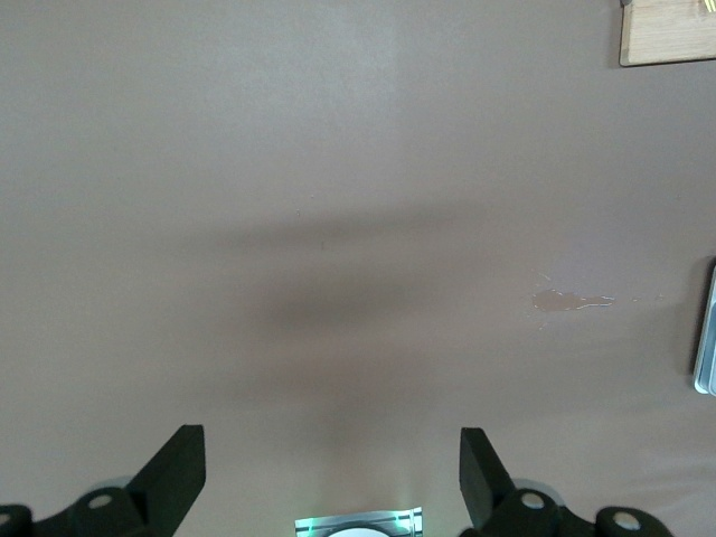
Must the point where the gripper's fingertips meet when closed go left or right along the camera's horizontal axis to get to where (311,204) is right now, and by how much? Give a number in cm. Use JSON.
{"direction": "left", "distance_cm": 4.8}

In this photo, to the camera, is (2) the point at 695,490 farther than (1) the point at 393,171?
Yes

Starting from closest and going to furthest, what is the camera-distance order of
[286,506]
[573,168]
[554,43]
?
[554,43], [573,168], [286,506]

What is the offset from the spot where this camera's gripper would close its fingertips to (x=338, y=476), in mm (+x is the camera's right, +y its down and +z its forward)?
(-24, 237, 474)

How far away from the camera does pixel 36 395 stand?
1.848 ft

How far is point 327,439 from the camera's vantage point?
0.61 m

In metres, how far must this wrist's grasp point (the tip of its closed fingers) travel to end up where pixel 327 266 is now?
0.38

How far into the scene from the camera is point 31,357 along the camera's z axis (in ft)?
1.79

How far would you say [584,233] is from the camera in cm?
54.4

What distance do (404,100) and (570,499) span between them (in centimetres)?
65.2

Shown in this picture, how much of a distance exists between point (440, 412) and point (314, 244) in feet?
0.98

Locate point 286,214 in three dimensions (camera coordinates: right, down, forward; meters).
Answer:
(-0.088, -0.070, 0.511)

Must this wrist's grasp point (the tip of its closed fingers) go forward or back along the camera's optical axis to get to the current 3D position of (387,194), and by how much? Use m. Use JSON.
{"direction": "forward", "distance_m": 0.348}

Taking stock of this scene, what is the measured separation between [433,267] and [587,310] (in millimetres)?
224

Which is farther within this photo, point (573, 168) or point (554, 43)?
point (573, 168)

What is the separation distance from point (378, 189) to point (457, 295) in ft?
0.56

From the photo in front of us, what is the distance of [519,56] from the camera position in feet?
1.55

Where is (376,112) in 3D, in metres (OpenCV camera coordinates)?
(0.017, -0.179, 0.482)

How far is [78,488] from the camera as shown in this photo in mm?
614

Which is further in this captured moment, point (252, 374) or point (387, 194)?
point (252, 374)

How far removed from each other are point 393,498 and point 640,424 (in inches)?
15.29

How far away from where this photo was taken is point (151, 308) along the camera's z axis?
536mm

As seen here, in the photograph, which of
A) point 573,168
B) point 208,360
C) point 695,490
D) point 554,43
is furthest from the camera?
point 695,490

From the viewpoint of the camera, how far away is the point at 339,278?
54.1 centimetres

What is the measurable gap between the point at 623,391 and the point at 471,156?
16.34 inches

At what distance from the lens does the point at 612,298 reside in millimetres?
576

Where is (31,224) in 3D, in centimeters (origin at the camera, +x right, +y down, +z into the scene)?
(-38.0, -5.7, 49.5)
